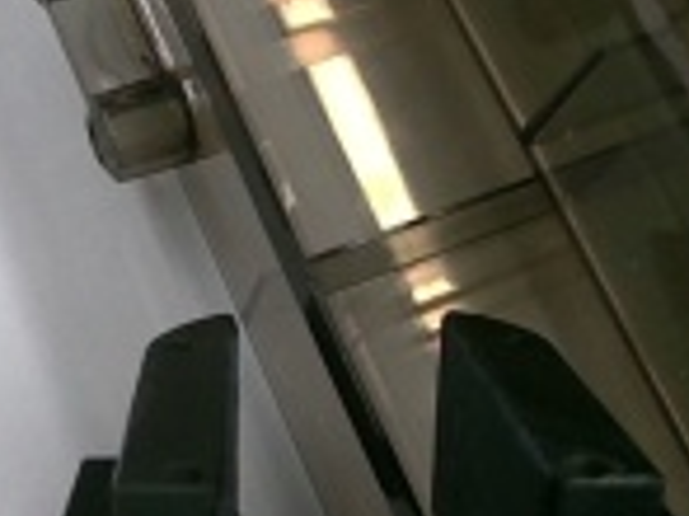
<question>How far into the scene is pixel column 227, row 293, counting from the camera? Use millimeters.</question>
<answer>Approx. 134 millimeters</answer>
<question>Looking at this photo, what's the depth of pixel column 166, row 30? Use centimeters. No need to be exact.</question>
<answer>Approx. 12 centimeters</answer>
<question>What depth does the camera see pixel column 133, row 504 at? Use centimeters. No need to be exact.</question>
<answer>Approx. 7 centimeters</answer>
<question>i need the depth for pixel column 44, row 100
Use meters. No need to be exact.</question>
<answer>Approx. 0.14 meters</answer>
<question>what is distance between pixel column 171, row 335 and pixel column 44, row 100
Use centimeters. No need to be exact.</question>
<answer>Approx. 6 centimeters</answer>
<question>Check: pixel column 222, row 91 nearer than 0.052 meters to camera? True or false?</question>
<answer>False</answer>
